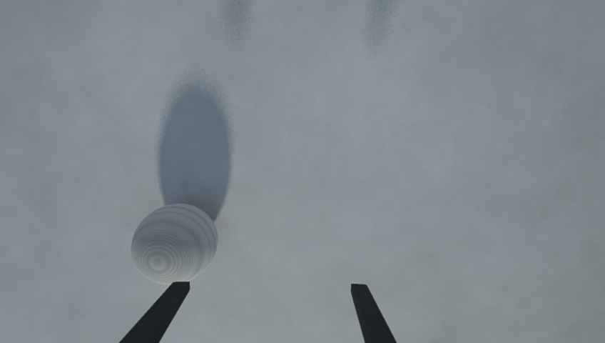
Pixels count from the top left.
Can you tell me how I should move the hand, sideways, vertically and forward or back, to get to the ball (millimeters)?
48 to the left, 10 up, 18 forward
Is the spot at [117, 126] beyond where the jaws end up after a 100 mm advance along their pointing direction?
No.
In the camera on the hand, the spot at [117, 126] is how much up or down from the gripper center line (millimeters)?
64 up
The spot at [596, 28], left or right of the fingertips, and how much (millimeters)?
183 to the right
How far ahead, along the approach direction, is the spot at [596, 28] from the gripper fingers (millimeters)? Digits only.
64
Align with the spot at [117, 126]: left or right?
left
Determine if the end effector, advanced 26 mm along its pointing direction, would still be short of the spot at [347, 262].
Yes.
